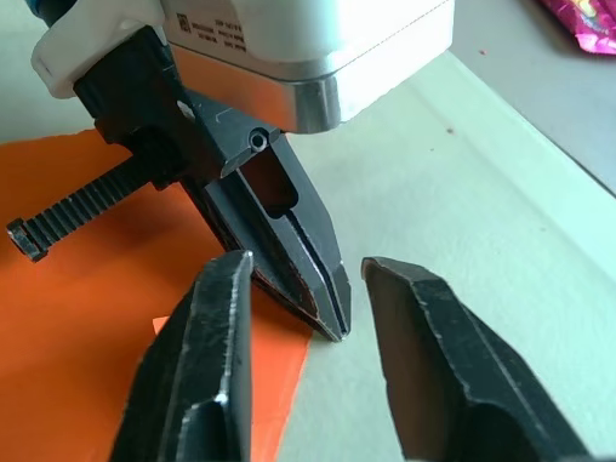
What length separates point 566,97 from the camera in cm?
29.7

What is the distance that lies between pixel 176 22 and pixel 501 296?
0.165 m

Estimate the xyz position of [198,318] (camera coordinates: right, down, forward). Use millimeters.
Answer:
(-17, 13, 72)

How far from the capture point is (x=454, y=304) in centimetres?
7.6

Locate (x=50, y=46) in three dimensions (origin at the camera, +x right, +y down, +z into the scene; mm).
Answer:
(-68, -49, 119)

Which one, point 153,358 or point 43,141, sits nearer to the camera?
point 153,358

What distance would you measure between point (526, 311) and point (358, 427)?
0.297 feet

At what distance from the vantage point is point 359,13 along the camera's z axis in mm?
72

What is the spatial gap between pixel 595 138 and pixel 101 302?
0.279 m

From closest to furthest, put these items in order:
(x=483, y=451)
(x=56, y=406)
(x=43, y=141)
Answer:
(x=483, y=451) → (x=56, y=406) → (x=43, y=141)

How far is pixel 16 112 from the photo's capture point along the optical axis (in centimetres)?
17.6

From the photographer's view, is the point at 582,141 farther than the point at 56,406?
Yes

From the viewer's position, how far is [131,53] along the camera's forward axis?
0.115 meters

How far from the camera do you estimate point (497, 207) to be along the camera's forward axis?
0.230 metres

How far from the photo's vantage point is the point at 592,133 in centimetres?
28.3

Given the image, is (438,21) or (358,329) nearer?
(438,21)

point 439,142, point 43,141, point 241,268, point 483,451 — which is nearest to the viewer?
point 483,451

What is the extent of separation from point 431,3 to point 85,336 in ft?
0.425

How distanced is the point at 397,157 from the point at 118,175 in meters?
0.138

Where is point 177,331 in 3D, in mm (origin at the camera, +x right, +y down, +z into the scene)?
(-19, 15, 69)

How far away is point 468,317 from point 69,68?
113mm

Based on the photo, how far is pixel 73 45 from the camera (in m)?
0.113

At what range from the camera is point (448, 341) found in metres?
0.069
